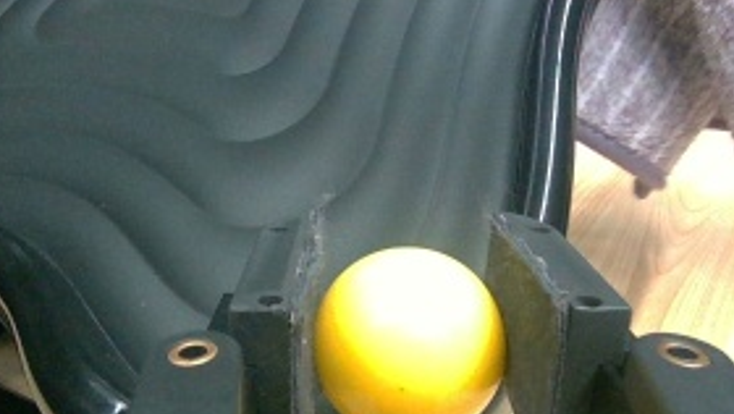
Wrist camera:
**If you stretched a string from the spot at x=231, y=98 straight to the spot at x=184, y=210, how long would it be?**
0.043 m

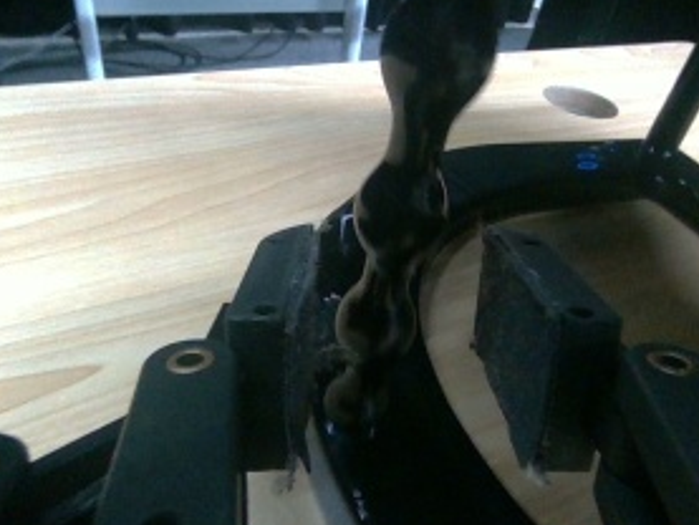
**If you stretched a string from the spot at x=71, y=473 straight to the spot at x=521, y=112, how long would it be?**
0.324 m

